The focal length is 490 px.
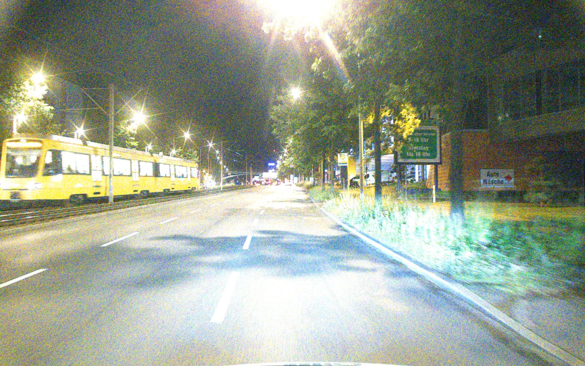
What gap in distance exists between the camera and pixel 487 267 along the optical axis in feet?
24.7

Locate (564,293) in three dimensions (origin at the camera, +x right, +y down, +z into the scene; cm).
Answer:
(350, 142, 646)

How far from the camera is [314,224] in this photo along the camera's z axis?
18.0 meters

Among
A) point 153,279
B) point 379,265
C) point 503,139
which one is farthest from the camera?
point 503,139

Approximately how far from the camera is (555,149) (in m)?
42.8

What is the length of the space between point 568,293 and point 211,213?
18.9m

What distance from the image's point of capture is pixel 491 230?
9.67m

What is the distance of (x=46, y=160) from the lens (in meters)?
25.4

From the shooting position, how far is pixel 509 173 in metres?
42.2

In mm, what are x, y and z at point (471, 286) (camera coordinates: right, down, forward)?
(2440, 1419, 6896)

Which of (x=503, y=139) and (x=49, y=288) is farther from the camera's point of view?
(x=503, y=139)

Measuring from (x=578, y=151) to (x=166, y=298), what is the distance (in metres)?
45.0

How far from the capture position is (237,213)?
2395cm

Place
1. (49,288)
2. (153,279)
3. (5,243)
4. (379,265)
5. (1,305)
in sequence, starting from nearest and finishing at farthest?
1. (1,305)
2. (49,288)
3. (153,279)
4. (379,265)
5. (5,243)

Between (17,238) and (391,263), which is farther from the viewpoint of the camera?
(17,238)

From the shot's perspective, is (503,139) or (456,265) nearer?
(456,265)

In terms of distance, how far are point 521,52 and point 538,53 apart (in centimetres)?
77

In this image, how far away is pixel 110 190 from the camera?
32.0 metres

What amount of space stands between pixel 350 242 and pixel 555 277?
6.31 metres

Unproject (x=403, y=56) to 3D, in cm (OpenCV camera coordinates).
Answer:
(237, -262, 1097)

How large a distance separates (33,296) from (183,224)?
10654 mm

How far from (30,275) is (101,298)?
2.09 m

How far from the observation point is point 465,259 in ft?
27.8
